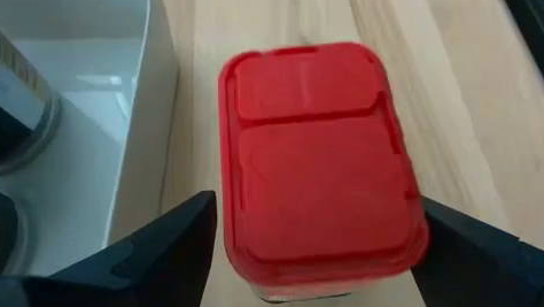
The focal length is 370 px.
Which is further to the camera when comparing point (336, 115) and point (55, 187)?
point (55, 187)

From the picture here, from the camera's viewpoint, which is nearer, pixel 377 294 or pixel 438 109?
pixel 377 294

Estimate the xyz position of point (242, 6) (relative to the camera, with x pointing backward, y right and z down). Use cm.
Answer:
(-22.5, -1.8, -9.0)

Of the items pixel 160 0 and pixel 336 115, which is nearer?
pixel 336 115

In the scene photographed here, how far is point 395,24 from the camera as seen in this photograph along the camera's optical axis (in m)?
0.22

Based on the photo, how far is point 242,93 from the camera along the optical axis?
87 millimetres

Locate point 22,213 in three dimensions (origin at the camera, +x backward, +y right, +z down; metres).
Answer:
(-0.159, -0.109, 0.026)

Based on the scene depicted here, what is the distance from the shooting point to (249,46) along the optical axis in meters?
0.21

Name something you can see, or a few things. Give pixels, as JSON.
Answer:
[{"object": "clear tray", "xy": [140, 83]}]

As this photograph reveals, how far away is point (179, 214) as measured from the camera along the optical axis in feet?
0.29

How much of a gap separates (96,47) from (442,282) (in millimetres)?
205

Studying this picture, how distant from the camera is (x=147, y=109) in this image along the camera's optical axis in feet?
0.46

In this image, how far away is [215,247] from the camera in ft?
0.54

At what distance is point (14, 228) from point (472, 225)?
0.16m

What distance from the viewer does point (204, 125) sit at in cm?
19.1

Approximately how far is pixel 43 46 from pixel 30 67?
0.157 ft

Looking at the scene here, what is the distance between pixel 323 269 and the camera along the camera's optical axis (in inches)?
2.90

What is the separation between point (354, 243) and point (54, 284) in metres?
0.05
